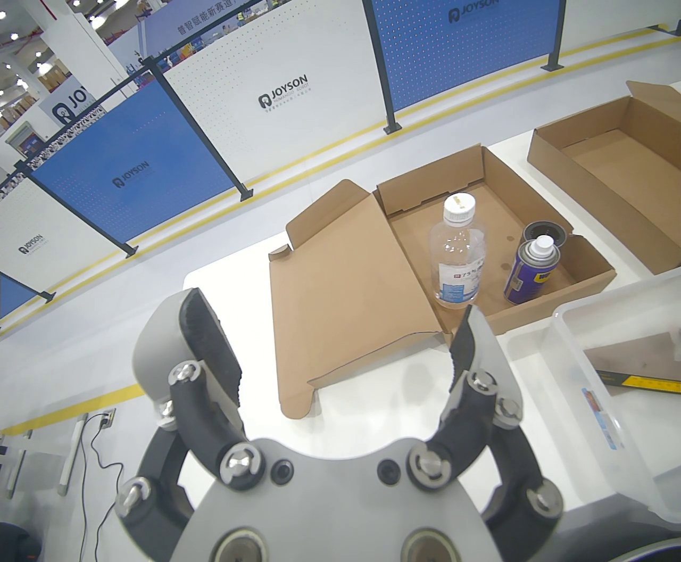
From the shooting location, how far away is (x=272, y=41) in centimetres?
164.3

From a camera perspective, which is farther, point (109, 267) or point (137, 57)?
point (109, 267)

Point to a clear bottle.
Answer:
[459, 251]

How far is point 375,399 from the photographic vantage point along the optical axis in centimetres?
36.1

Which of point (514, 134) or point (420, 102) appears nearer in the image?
point (514, 134)

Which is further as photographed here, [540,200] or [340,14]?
[340,14]

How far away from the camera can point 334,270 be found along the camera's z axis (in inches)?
18.12

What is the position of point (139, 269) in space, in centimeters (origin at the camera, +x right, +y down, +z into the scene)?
(-189.5, -22.3, 238.6)

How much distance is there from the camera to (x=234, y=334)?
0.51m

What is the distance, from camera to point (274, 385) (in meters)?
0.42

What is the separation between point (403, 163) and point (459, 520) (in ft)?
7.02

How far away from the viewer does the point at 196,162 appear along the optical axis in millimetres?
2160

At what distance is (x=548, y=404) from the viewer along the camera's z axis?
292 millimetres

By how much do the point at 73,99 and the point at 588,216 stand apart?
121.72 inches

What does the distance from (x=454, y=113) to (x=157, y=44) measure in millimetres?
2334

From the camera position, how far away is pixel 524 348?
1.087ft

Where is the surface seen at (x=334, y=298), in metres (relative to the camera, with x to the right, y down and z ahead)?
(-0.001, 0.010, 0.431)

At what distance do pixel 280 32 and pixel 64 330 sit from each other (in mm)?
3185

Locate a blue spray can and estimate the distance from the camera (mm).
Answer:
[533,268], 290 mm
